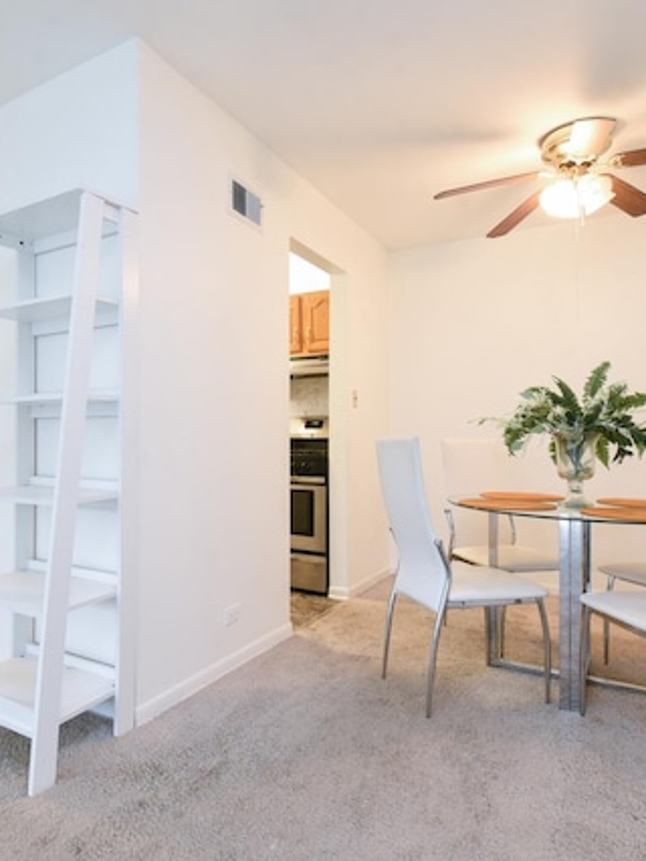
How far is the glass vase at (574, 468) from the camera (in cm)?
255.3
